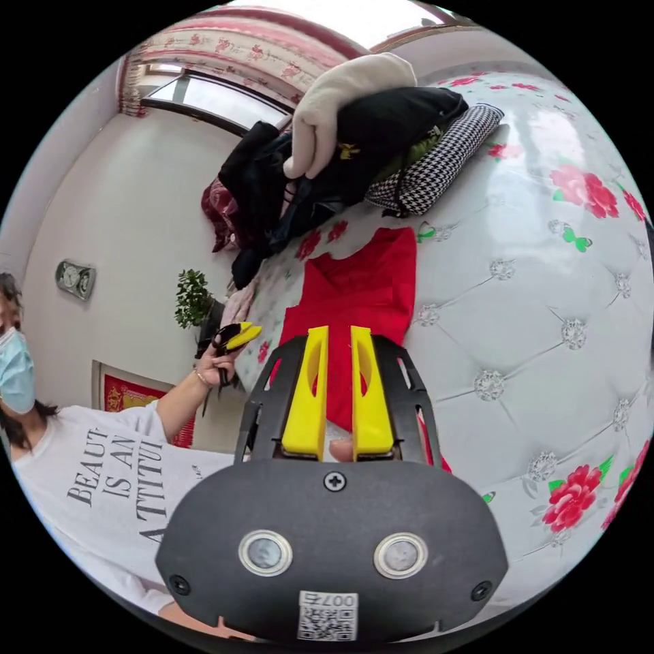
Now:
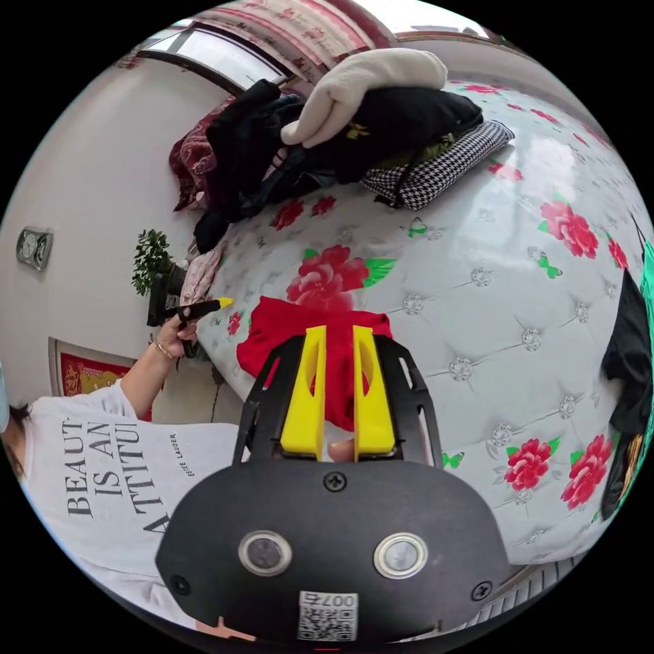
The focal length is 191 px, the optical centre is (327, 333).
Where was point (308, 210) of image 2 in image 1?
[325, 237]
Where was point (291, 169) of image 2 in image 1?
[303, 201]
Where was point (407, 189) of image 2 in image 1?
[405, 194]
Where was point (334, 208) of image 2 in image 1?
[347, 230]
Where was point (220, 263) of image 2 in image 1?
[254, 297]
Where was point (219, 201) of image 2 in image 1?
[247, 240]
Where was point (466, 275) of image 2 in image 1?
[485, 270]
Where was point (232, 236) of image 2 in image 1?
[264, 271]
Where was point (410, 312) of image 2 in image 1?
[425, 323]
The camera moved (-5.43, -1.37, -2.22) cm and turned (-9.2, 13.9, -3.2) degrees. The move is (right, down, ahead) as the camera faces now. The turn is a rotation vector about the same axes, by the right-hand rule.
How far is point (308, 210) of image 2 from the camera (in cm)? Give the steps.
Same point in image 1: (325, 237)
Lens distortion: too large to triangulate
Estimated depth: about 48.9 cm
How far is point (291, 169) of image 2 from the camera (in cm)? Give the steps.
Same point in image 1: (303, 201)
Lens distortion: too large to triangulate
Estimated depth: about 41.2 cm
